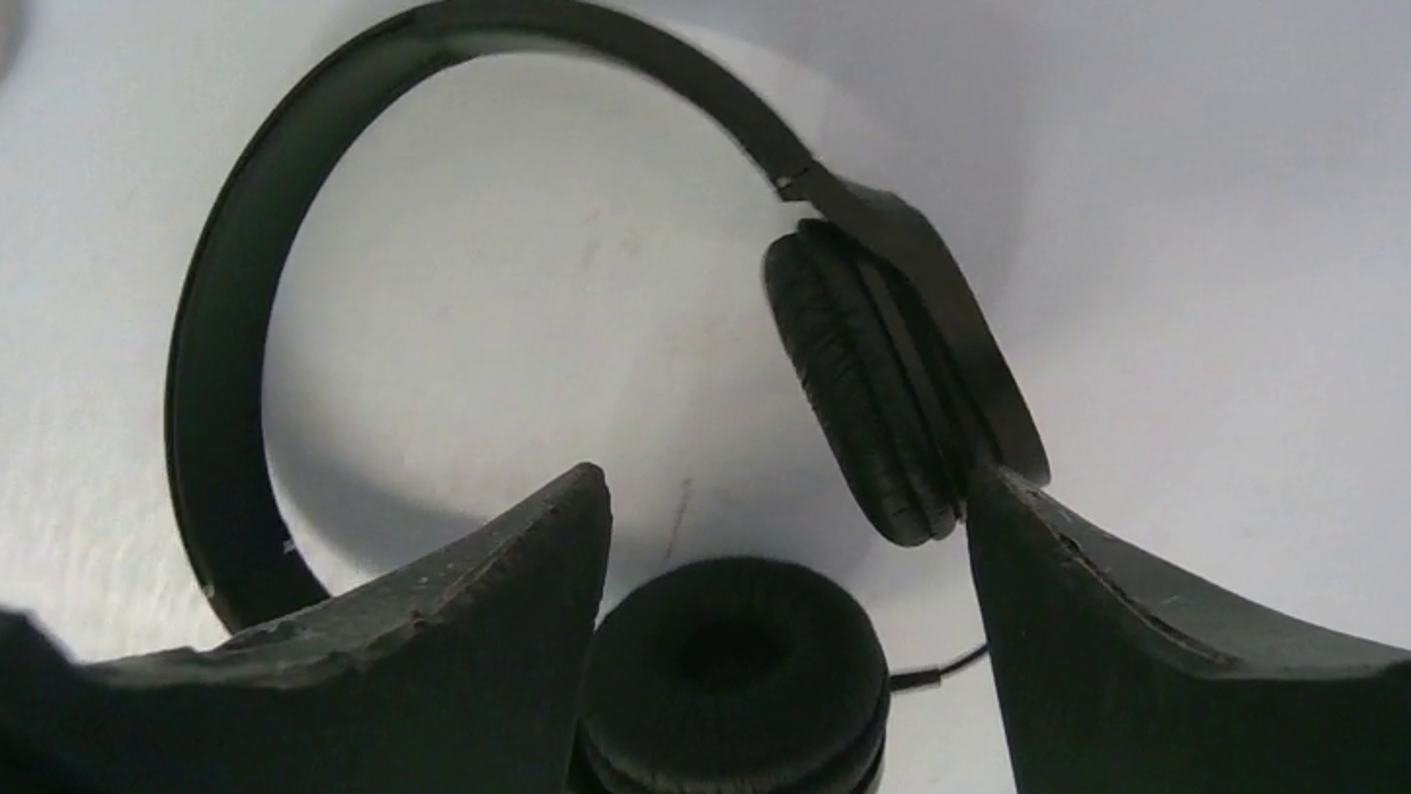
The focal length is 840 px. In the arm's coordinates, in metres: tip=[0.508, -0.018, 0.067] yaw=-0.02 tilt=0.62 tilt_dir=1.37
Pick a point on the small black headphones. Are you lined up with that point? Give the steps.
Small black headphones: pixel (227, 297)
Going straight down, the gripper lands at: (755, 380)
Gap right in the picture ≈ -0.116 m
Gap up in the picture ≈ 0.027 m
Picture right, in the arm's axes = (cos(yaw), sin(yaw)) = (cos(-0.02), sin(-0.02)) = (1.000, -0.020)
Picture up, in the arm's axes = (-sin(yaw), cos(yaw)) = (0.020, 1.000)
Move = gap right × picture right + gap up × picture up = -0.116 × (1.000, -0.020) + 0.027 × (0.020, 1.000) = (-0.115, 0.029) m
New position = tip + move = (0.508, -0.018) + (-0.115, 0.029) = (0.393, 0.011) m
Length of the move = √((-0.115)² + 0.029²) = 0.119 m
Lined up (within 0.02 m)? 0.119 ≥ 0.02, so no
